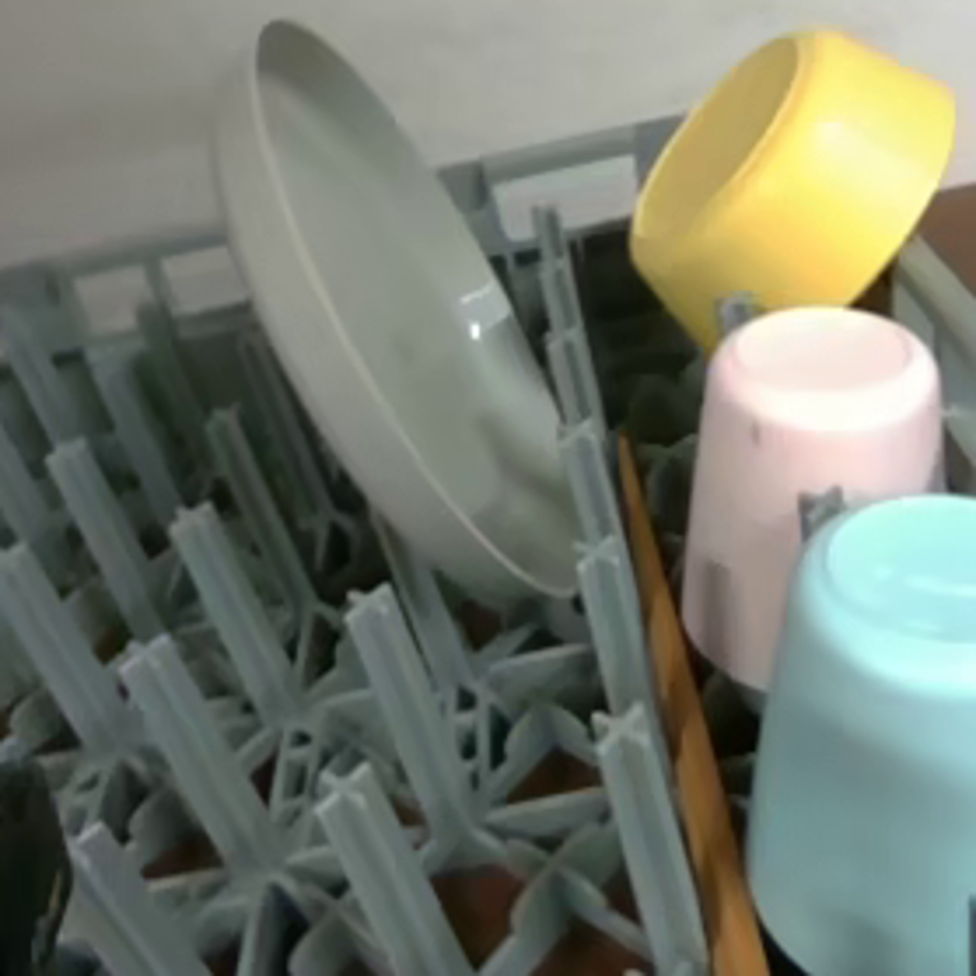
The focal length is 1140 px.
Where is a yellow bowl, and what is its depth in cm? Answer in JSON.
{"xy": [802, 166], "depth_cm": 33.2}
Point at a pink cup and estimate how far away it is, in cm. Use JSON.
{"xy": [816, 421], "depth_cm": 26.6}
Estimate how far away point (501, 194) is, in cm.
48.8
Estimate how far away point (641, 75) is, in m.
0.570
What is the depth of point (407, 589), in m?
0.324
